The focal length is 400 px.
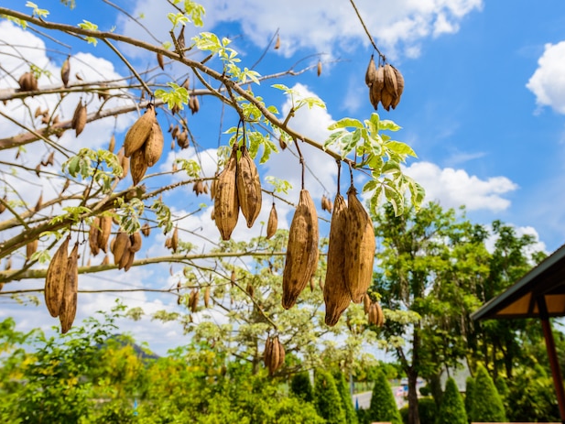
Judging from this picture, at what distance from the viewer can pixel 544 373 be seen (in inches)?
532

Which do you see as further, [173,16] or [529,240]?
[529,240]

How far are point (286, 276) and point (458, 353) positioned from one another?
16.5 m

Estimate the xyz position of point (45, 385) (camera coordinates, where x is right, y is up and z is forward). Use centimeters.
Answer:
(-242, -176, 408)

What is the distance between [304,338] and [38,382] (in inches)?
204

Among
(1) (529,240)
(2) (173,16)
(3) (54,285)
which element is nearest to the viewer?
(3) (54,285)

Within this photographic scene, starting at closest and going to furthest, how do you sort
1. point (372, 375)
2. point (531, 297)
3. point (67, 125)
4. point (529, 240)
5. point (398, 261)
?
1. point (67, 125)
2. point (531, 297)
3. point (372, 375)
4. point (398, 261)
5. point (529, 240)

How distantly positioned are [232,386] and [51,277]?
6506 mm

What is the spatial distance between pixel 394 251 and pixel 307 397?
681 centimetres

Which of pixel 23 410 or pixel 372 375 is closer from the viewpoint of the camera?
pixel 23 410

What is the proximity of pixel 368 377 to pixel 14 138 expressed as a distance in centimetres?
1629

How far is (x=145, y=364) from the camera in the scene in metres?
8.12

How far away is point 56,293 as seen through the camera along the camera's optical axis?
1062mm

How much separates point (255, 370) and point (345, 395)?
4.19 meters

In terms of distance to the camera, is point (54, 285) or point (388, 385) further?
point (388, 385)

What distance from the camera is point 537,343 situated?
17.4 m

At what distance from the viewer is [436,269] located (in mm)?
15374

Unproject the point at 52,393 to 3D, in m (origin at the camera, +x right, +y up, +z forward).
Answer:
(-2.28, -1.80, 3.97)

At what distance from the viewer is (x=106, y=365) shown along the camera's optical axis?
5810 millimetres

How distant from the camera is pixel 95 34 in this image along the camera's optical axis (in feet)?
3.35

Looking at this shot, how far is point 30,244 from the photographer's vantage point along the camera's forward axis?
2.78 m

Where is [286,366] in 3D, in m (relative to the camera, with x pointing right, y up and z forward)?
(0.08, -3.51, 9.08)

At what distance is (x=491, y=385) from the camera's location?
11733 mm
